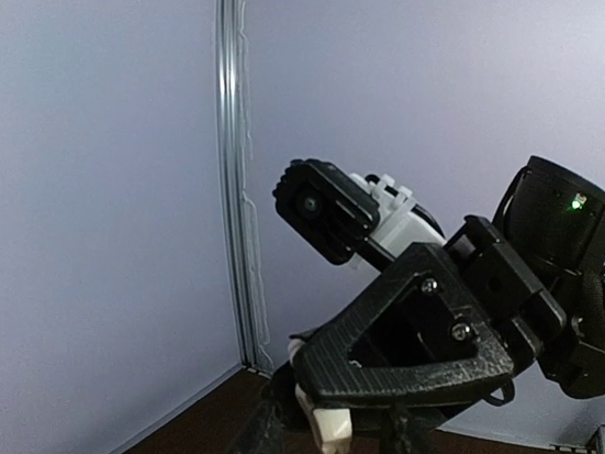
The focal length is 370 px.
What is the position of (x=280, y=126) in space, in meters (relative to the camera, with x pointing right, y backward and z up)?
(-0.041, -0.648, 0.179)

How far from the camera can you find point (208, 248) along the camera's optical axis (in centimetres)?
69.7

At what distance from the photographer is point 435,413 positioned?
125mm

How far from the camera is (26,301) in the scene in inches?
15.82

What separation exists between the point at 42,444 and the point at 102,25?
63.0cm

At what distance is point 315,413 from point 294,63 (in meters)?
0.61

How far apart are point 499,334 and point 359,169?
1.573 ft

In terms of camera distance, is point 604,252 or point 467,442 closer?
point 604,252

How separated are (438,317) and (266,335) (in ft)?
2.30

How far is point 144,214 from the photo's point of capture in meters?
0.57

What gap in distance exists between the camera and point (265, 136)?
0.67 m

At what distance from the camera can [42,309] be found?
0.42m

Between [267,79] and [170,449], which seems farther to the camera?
[267,79]

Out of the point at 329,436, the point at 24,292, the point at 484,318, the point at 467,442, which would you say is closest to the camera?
the point at 329,436

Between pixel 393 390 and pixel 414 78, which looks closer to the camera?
pixel 393 390

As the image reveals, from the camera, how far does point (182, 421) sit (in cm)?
57.8

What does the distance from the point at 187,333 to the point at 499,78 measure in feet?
2.21

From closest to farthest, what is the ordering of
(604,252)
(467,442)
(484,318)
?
(484,318) → (604,252) → (467,442)

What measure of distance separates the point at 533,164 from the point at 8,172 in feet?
1.81

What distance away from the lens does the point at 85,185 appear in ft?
1.56

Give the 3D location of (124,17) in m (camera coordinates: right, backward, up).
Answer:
(-0.288, -0.480, 0.330)

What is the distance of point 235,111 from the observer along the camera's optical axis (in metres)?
0.68

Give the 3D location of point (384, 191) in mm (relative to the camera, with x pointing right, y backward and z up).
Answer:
(42, -186, 18)
